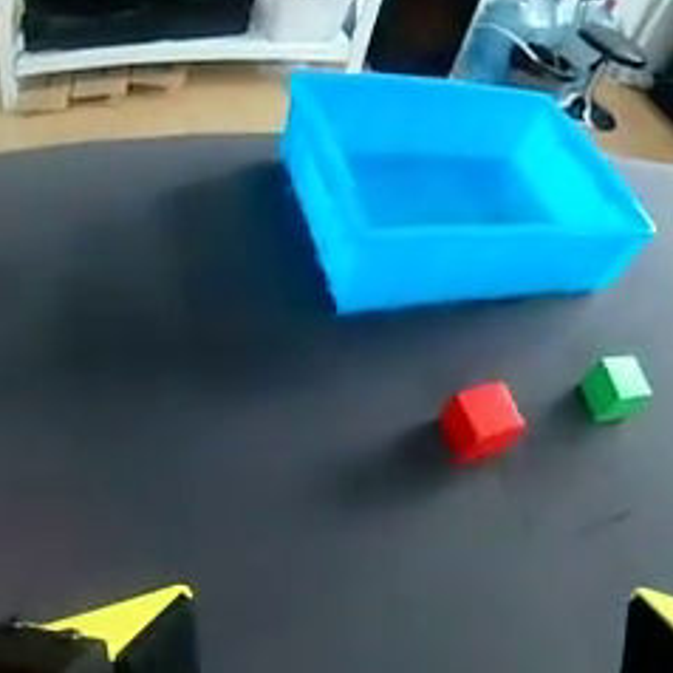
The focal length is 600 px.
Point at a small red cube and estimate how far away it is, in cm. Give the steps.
Pixel: (479, 422)
Edges: (448, 437), (514, 404)
Span in the image = √((514 − 448)² + (437 − 404)²) = 74 px
Real span ≈ 3.9 cm
Distance from the camera = focal length × real span ÷ span in the image = 600 × 3.9 ÷ 74 = 31.6 cm
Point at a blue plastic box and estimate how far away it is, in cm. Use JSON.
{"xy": [448, 190], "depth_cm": 44.4}
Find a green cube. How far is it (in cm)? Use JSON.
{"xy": [617, 388], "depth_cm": 34.8}
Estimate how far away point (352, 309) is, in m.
0.35
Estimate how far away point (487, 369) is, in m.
0.36
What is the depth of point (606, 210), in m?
0.42
